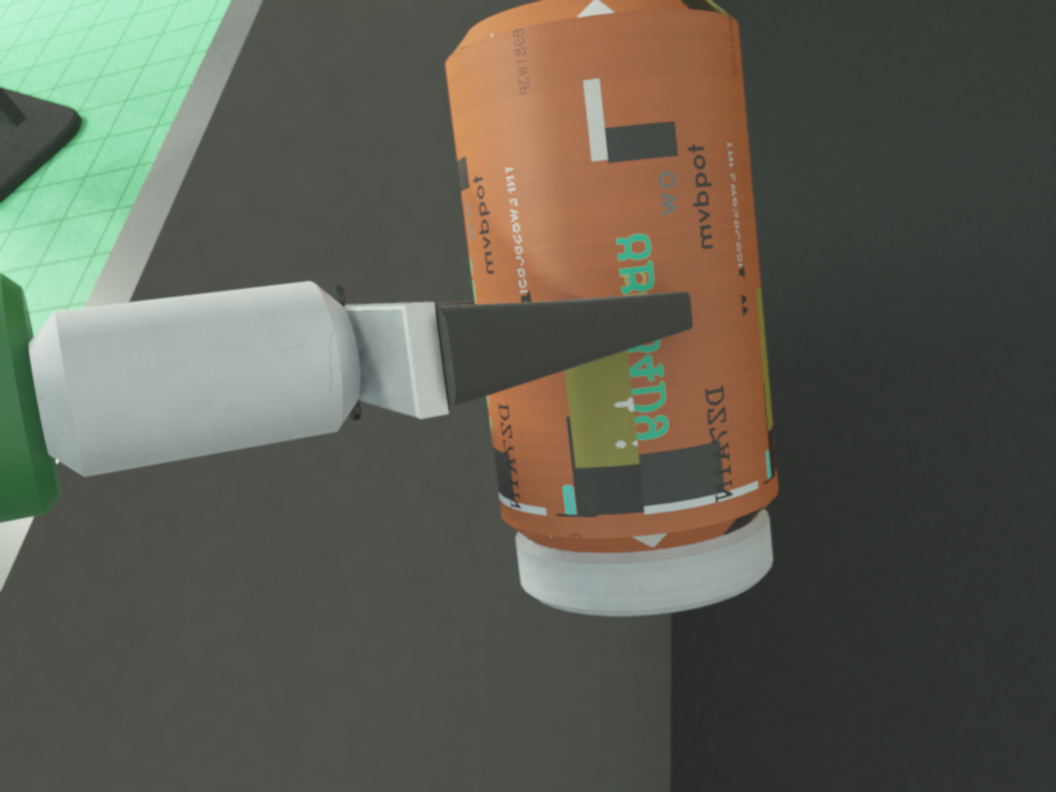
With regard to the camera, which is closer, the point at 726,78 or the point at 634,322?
the point at 634,322

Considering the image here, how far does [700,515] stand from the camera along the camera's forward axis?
22.4 centimetres

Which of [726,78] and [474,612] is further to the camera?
[474,612]

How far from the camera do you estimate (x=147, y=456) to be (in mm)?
181

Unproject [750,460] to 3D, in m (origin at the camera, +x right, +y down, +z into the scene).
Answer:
(0.051, 0.015, 0.231)

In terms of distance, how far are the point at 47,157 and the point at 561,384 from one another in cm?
65.0

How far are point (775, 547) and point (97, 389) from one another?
1218 mm

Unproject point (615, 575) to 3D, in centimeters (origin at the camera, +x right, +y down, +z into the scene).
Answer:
(2.0, 4.1, 22.8)

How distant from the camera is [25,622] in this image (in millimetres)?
298

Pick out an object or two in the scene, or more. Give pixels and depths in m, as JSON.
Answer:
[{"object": "jar", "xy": [619, 208], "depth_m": 0.213}]

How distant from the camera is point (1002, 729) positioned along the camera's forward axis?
1096mm

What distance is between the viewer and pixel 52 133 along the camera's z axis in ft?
2.439

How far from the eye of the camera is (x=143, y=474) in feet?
1.166

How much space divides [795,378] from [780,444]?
0.381 ft

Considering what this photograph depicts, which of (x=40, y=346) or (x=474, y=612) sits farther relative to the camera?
(x=474, y=612)

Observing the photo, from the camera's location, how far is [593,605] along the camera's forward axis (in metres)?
0.232

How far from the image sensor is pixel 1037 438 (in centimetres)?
128.7
